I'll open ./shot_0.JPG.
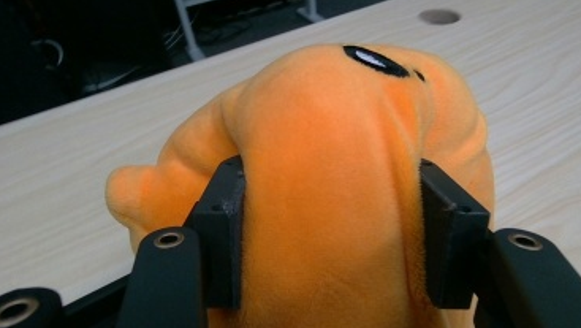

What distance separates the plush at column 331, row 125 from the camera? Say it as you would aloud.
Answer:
eight centimetres
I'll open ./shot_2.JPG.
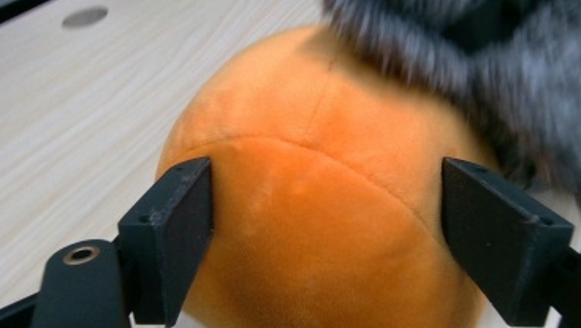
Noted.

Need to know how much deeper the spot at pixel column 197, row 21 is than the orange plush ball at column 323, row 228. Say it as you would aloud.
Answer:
twenty-seven centimetres
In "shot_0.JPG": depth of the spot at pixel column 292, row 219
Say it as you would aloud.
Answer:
eight centimetres
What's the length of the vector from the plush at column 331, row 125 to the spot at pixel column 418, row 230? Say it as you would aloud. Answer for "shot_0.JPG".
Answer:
three centimetres
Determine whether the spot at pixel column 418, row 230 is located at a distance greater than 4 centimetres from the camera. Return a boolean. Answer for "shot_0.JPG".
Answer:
true
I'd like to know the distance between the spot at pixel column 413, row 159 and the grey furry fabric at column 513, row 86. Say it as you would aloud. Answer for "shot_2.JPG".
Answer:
four centimetres
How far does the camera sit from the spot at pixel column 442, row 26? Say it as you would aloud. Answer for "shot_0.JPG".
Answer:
forty centimetres
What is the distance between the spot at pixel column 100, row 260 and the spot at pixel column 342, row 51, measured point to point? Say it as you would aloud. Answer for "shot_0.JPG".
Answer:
twenty-one centimetres
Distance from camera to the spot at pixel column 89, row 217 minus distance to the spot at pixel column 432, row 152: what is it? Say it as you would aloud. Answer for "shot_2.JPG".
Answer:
eleven centimetres
